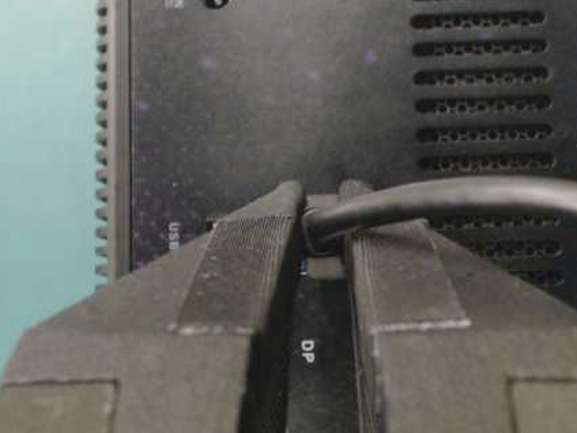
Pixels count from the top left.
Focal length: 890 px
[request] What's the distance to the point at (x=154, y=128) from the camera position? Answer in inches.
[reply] 7.6 inches
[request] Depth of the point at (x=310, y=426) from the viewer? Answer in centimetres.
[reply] 18.6 centimetres
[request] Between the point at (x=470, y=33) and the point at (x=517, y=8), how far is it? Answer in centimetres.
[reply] 1.2 centimetres
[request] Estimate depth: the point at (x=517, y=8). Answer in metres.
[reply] 0.191 metres
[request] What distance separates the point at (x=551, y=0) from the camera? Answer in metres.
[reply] 0.191 metres
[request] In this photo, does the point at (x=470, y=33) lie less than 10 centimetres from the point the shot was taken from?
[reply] nope
